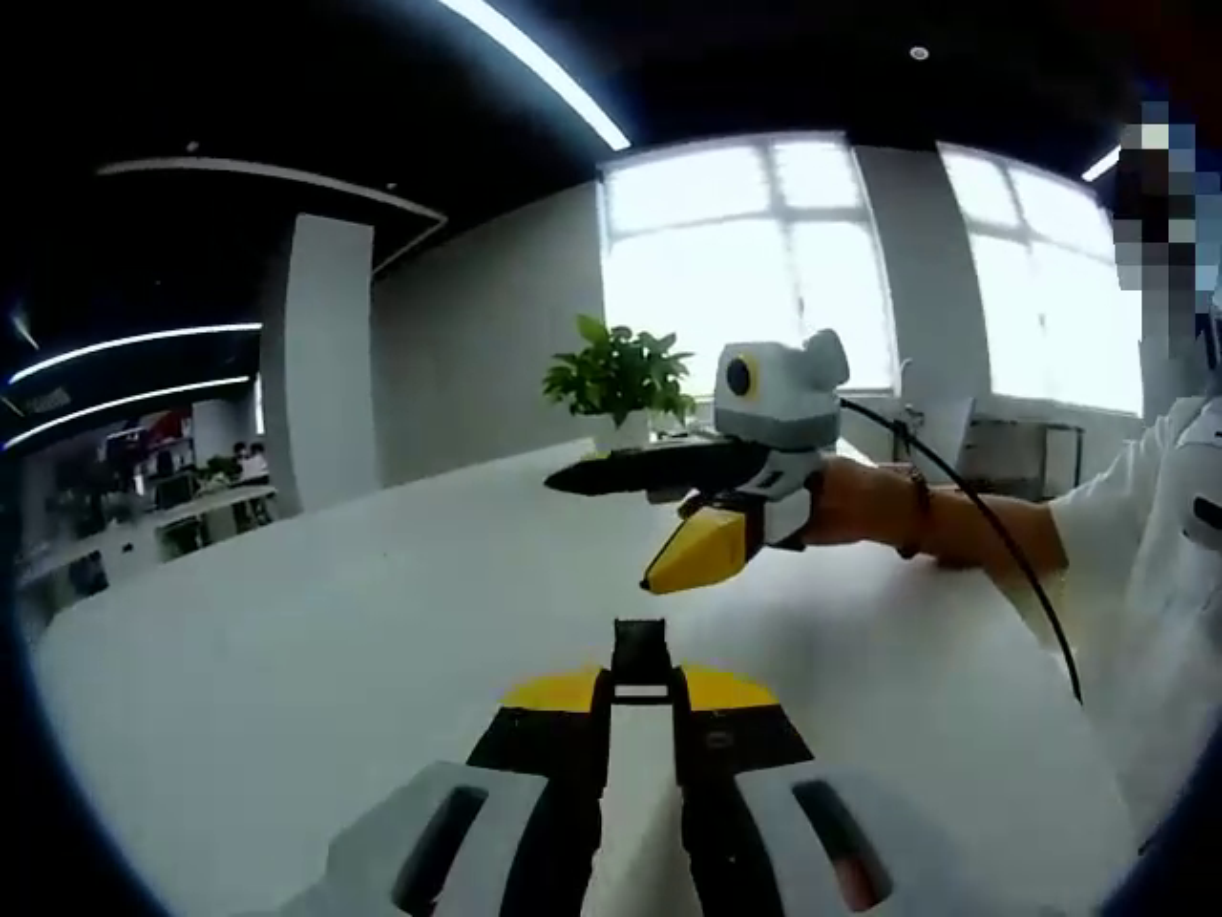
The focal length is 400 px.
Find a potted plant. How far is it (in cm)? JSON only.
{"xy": [625, 373], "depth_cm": 84.8}
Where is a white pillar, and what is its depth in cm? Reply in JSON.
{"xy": [316, 297], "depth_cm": 170.9}
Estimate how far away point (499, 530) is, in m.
0.472
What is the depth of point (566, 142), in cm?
184.9
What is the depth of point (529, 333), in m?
2.425
